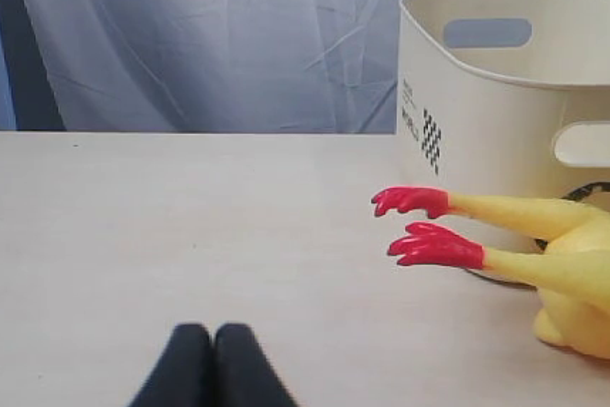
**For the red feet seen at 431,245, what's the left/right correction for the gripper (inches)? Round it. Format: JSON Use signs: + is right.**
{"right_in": 4}

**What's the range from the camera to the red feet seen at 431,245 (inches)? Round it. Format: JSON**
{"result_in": 14}

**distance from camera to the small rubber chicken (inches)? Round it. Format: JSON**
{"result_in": 14}

